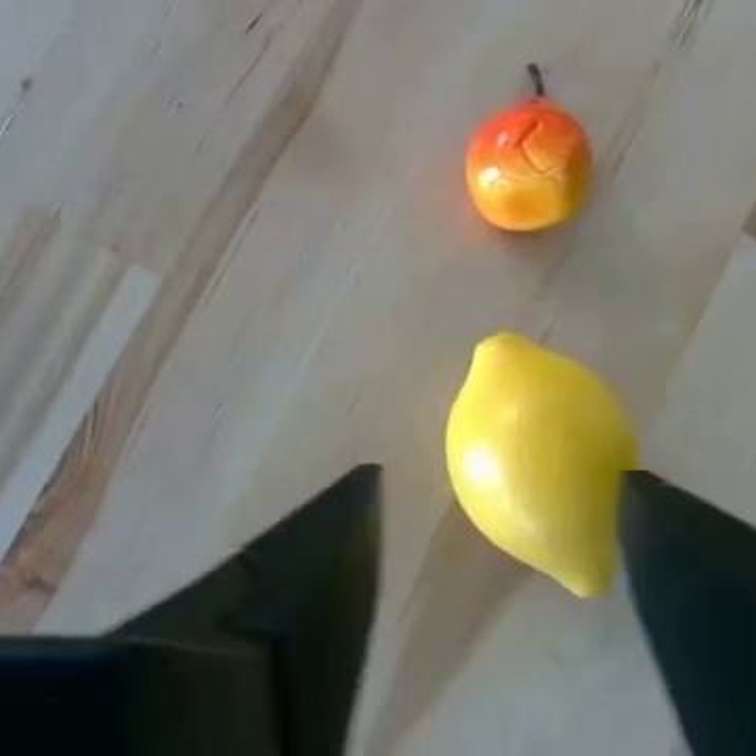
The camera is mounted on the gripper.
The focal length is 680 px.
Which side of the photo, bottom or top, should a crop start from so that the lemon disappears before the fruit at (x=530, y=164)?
bottom

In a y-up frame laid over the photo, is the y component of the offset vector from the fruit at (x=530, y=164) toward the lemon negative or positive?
negative

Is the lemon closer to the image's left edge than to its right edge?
no

